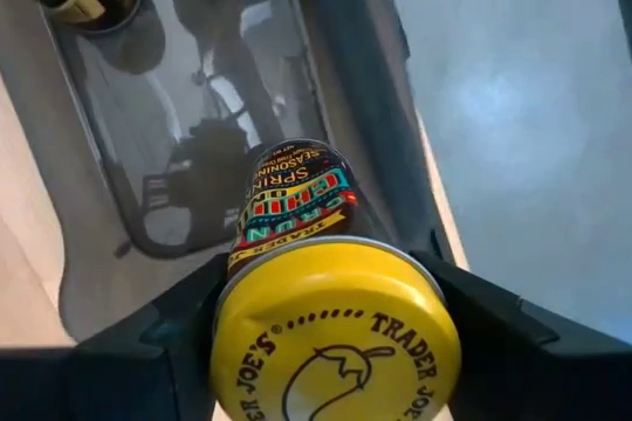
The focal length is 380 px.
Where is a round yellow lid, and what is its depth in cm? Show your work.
Location: (336, 345)
Edge pixels: (215, 331), (455, 331)
Span in pixels = 455 - 215 = 240 px
Physical span ~ 4.3 cm
Depth = focal length * physical span / span in pixels = 380 * 4.3 / 240 = 6.8 cm
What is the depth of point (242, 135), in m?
0.21
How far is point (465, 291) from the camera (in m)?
0.08
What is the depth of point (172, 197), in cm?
20.5
